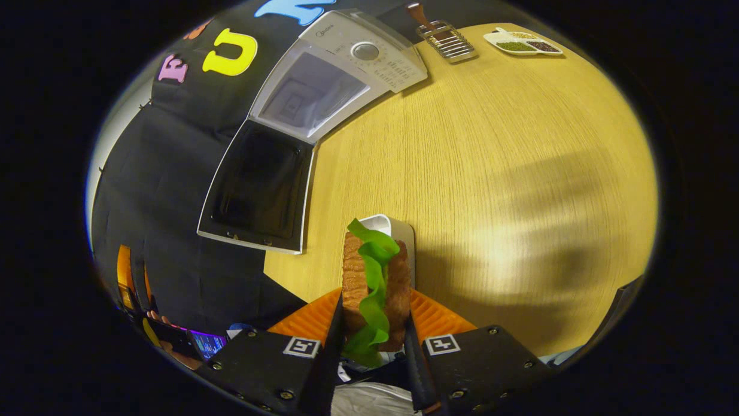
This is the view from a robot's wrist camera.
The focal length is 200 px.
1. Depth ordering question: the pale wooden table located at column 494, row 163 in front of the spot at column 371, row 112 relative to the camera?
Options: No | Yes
Yes
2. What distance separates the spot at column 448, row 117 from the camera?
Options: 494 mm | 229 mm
229 mm
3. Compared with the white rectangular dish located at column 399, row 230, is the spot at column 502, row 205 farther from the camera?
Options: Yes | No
No
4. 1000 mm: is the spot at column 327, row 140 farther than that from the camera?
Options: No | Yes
No
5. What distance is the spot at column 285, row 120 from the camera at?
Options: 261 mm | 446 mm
446 mm
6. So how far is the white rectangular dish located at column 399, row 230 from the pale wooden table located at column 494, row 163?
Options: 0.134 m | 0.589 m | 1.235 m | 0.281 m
0.134 m
